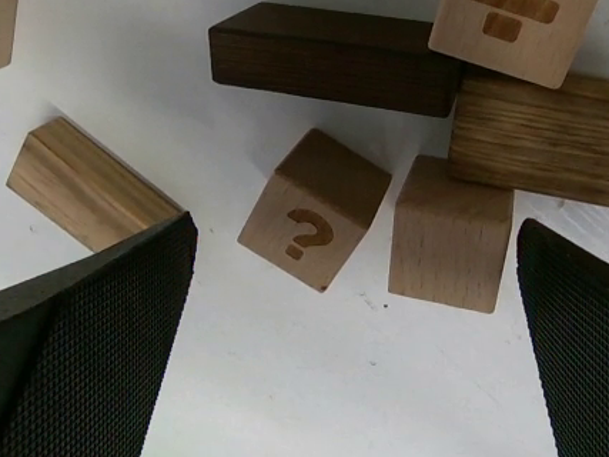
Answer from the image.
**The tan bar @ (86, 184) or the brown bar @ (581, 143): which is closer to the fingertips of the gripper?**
the brown bar

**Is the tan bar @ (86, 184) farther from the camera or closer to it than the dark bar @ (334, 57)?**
farther

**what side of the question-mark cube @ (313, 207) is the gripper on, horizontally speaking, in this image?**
right

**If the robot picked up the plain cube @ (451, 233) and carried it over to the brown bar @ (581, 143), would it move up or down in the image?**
up

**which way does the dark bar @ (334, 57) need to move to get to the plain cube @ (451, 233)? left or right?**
right

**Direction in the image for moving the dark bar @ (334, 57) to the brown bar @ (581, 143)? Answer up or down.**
down

